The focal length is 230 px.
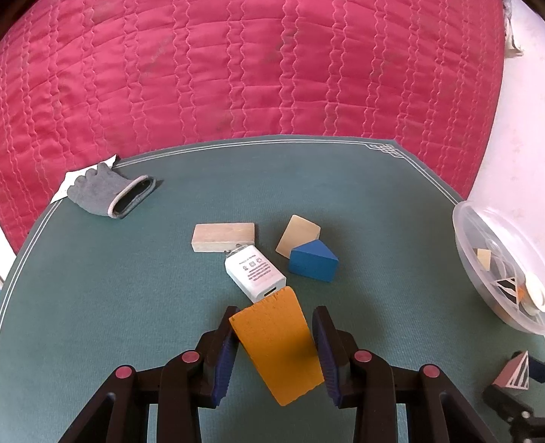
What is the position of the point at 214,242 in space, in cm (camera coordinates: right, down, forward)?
(-5.3, 1.9, 21.0)

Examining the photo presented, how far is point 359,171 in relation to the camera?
0.359 m

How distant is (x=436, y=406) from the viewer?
39 mm

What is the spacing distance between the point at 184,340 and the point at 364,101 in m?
0.552

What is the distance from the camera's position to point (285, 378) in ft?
0.299

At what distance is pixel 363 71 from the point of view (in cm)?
40.9

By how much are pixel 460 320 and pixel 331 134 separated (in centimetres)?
45.1

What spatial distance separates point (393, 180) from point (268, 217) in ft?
0.750

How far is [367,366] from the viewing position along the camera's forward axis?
0.064 meters

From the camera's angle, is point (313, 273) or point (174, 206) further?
point (174, 206)

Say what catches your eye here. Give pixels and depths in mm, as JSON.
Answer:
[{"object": "blue wedge", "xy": [314, 263], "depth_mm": 183}, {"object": "orange block", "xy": [277, 345], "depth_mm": 90}, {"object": "pale wooden block", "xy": [223, 237], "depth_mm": 214}, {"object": "white charger", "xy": [255, 273], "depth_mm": 173}, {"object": "green mat", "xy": [126, 288], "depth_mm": 181}, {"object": "tan block", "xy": [298, 233], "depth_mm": 208}]

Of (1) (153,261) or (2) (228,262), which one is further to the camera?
(1) (153,261)

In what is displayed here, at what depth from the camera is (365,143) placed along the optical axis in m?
0.471

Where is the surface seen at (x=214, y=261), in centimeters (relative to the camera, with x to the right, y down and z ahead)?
(-5.4, 3.7, 20.9)

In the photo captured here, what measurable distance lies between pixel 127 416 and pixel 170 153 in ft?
1.464

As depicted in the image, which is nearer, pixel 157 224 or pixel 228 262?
pixel 228 262

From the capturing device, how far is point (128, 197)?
27.4 centimetres

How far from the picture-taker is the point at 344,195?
0.301m
